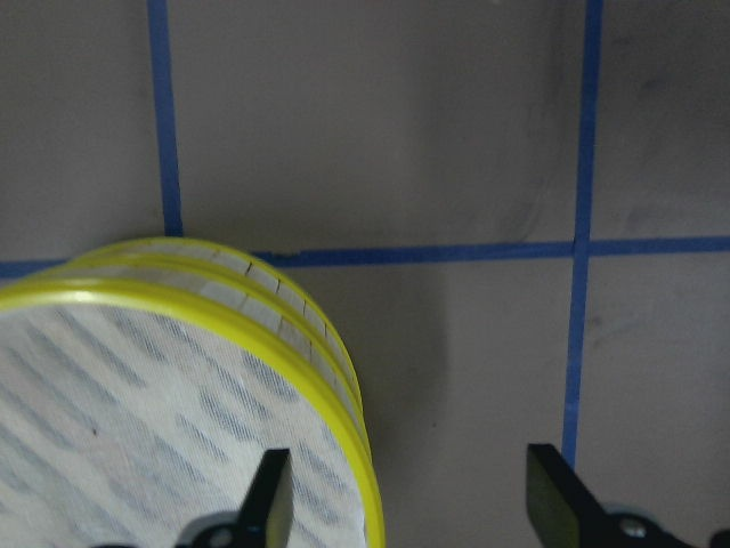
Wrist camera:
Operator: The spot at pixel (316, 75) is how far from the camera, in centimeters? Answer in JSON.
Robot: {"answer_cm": 29.2}
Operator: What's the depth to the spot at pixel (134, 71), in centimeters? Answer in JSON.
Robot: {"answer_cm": 28.2}
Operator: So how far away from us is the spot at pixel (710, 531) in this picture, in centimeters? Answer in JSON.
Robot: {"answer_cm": 37.6}
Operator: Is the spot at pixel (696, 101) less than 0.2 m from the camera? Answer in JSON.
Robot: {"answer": false}
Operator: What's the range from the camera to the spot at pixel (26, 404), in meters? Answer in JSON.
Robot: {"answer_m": 0.223}
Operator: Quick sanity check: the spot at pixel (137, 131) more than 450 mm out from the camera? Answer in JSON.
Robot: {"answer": false}
